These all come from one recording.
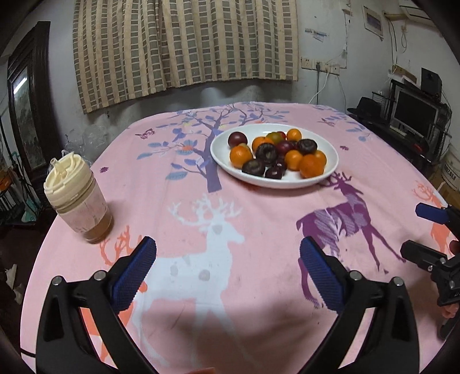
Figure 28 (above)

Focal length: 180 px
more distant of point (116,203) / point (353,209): point (116,203)
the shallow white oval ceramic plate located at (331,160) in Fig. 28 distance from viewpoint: 30.0 centimetres
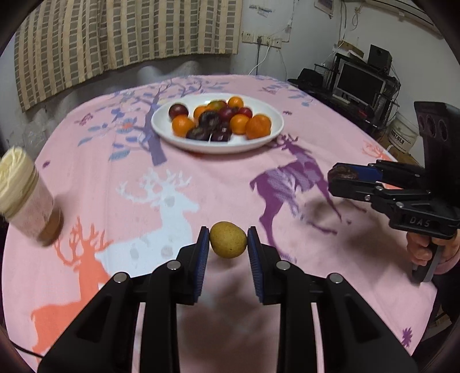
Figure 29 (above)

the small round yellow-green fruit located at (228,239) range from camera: 11.2 centimetres
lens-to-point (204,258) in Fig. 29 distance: 9.8 centimetres
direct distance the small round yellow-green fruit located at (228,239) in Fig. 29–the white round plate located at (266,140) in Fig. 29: 19.4 centimetres
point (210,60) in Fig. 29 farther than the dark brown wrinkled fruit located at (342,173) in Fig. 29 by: 77.2 centimetres
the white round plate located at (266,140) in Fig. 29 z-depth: 26.2 centimetres
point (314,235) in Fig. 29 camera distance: 18.7 centimetres
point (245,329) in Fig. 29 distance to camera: 11.7 centimetres
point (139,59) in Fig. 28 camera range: 68.2 centimetres
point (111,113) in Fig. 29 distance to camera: 37.2 centimetres
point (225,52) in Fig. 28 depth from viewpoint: 76.1 centimetres
